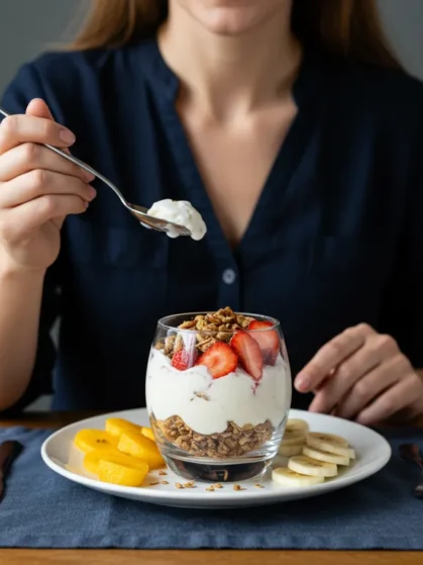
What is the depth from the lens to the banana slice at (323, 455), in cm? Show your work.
Edge pixels: (302, 450), (349, 463)
Real size parallel to the image plane ≈ 4.5 cm
Apparent size = sqrt((349 - 302)^2 + (463 - 450)^2) = 49 px
Focal length ≈ 1070 px
Distance from the camera = focal length * real size / apparent size = 1070 * 4.5 / 49 = 98.3 cm
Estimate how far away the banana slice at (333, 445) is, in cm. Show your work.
Edge pixels: (305, 437), (354, 451)
Real size parallel to the image plane ≈ 4.9 cm
Apparent size = sqrt((354 - 305)^2 + (451 - 437)^2) = 51 px
Distance from the camera = focal length * real size / apparent size = 1070 * 4.9 / 51 = 102.8 cm
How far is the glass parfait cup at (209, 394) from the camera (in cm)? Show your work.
Edge pixels: (223, 308), (222, 482)
Real size parallel to the image plane ≈ 15.2 cm
Apparent size = sqrt((223 - 222)^2 + (482 - 308)^2) = 174 px
Distance from the camera = focal length * real size / apparent size = 1070 * 15.2 / 174 = 93.5 cm
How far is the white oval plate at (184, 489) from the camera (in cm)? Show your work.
Edge pixels: (40, 456), (391, 456)
Real size parallel to the image plane ≈ 31.3 cm
Apparent size = 391 - 40 = 351 px
Distance from the camera = focal length * real size / apparent size = 1070 * 31.3 / 351 = 95.4 cm
